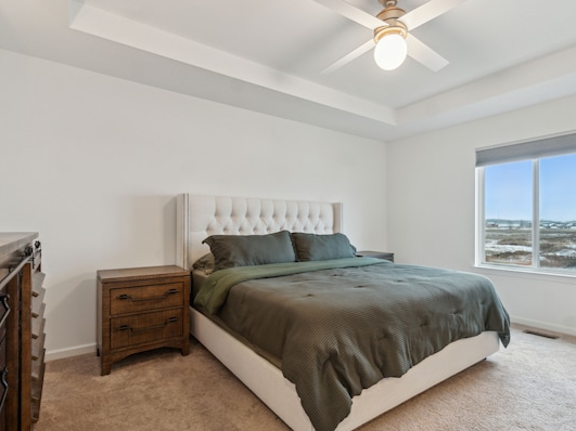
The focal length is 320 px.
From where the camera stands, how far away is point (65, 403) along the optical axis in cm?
204

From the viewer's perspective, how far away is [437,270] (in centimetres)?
276

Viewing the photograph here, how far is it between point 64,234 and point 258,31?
2.25 metres

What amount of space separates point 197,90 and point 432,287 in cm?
271

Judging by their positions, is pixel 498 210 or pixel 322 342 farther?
pixel 498 210

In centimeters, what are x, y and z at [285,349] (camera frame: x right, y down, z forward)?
(-1, 68, 163)

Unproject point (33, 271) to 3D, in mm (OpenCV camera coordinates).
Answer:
(-1290, 285, 1697)

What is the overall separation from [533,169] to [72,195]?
4633 millimetres

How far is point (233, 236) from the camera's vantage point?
3051 millimetres

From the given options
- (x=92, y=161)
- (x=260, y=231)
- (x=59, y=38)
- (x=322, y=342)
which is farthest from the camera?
(x=260, y=231)

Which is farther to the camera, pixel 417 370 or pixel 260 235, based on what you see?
pixel 260 235

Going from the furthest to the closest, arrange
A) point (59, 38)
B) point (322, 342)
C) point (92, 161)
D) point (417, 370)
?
point (92, 161) → point (59, 38) → point (417, 370) → point (322, 342)

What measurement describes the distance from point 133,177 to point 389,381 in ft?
8.76

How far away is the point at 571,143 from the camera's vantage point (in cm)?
319

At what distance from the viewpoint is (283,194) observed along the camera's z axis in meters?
3.98

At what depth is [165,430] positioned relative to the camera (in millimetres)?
1772

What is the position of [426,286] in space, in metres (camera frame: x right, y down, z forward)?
(0.95, 0.49, 2.17)

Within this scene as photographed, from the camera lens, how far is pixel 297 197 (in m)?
4.11

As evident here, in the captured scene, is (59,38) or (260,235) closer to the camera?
(59,38)

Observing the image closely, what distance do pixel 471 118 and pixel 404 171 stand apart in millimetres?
1182

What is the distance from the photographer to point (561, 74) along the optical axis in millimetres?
2737

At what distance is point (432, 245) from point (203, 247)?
307 centimetres

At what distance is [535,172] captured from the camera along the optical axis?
3.52 metres
